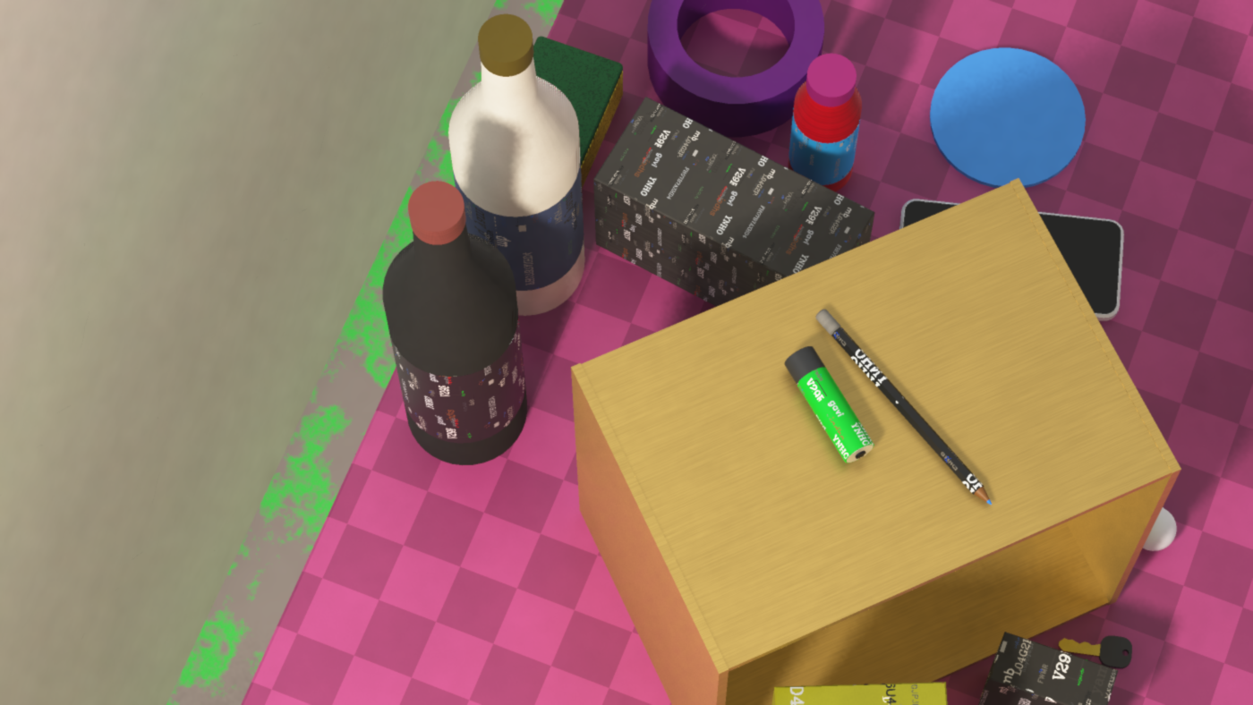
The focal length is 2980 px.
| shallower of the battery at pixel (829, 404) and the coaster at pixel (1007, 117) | the battery |
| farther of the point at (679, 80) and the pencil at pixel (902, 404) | the point at (679, 80) |
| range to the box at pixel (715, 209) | 6.0 ft |
